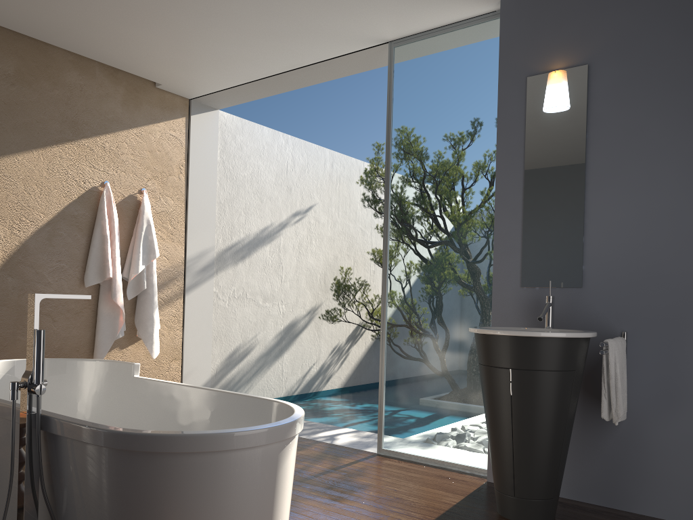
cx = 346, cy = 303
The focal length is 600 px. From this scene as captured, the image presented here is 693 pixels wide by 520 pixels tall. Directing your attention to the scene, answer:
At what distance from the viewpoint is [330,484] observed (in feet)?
11.7

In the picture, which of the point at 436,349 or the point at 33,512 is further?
the point at 436,349

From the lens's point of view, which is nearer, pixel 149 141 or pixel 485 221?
pixel 485 221

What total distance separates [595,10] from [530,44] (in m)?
0.38

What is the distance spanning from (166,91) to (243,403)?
151 inches

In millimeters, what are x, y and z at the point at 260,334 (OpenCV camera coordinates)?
(-938, 336, 6562)

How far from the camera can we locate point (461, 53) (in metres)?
4.02

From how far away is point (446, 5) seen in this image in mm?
3803

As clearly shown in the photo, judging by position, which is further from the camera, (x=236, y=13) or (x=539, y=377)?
(x=236, y=13)

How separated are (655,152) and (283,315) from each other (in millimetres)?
4454

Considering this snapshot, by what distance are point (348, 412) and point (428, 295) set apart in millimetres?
2491

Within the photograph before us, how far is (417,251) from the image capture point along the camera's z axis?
13.8 ft

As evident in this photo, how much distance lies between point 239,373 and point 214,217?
5.42 feet

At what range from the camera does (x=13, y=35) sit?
4.46m

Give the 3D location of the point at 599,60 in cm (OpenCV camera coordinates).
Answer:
(143, -137, 337)

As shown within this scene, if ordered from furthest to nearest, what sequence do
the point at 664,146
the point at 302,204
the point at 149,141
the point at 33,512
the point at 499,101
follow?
the point at 302,204 > the point at 149,141 > the point at 499,101 > the point at 664,146 > the point at 33,512

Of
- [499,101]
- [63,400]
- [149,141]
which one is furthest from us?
[149,141]

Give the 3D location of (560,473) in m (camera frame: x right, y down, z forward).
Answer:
(1.09, 0.86, 3.03)

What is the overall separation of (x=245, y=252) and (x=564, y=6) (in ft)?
12.7

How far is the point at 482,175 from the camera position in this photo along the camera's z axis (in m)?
3.91

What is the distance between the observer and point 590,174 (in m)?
3.39

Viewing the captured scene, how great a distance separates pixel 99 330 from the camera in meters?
4.99

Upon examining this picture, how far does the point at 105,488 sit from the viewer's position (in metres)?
2.04
